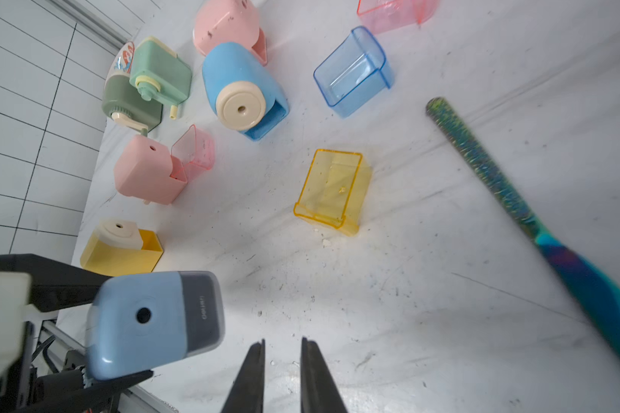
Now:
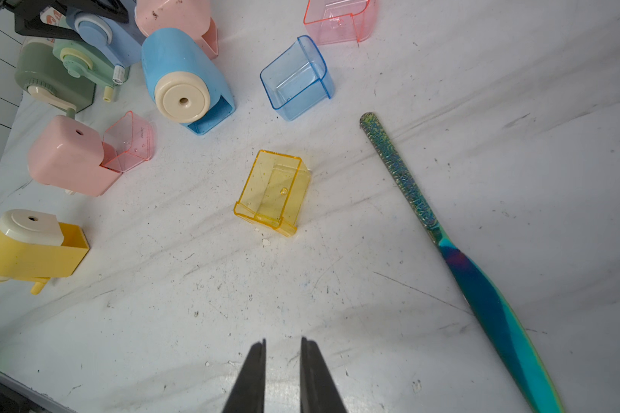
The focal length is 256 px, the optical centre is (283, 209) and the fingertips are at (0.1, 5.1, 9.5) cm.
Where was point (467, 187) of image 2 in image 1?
[572, 171]
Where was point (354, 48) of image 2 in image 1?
[415, 31]
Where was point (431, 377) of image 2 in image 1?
[534, 396]
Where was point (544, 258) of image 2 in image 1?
out of view
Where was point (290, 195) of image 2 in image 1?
[352, 193]
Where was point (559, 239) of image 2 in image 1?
out of view
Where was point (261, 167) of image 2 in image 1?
[318, 167]
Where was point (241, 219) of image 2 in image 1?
[301, 220]
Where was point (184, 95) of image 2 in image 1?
[242, 104]
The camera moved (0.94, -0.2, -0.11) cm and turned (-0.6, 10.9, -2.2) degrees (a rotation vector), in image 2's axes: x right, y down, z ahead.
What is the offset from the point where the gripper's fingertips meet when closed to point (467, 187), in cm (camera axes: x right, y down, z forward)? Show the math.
In image 1: (572, 171)
Lens distortion: small
Without the rotation = (572, 171) rotated by (0.6, -10.9, 2.2) degrees = (481, 183)
Shift in x = 481 - 467 = 14 px
Pixels from centre = 481 - 283 = 198 px
Depth = (focal length * move right - pixels from centre * move ahead) / shift = (256 * 0.94 - 198 * (-0.11)) / 14 = (240.64 - (-21.78)) / 14 = 262.42 / 14 = 18.7 cm
Right of the camera = (x - centre x) * depth / focal length = (467 - 283) * 18.7 / 256 = 13.4 cm
Down from the camera = (y - centre y) * depth / focal length = (187 - 209) * 18.7 / 256 = -1.6 cm
From the fingertips = (right, down, depth) - fingertips = (13.4, -1.6, 18.7) - (0.1, 5.1, 9.5) = (13.3, -6.7, 9.2) cm
Between the fingers? no
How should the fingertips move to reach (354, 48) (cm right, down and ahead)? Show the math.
In image 1: (415, 31)
Lens distortion: small, but non-square pixels can throw off triangulation
Estimated depth: about 24.8 cm
Right of the camera: about 6.9 cm
Down from the camera: about -14.6 cm
From the fingertips = (right, down, depth) - fingertips = (6.9, -14.6, 24.8) - (0.1, 5.1, 9.5) = (6.8, -19.7, 15.3) cm
Between the fingers? no
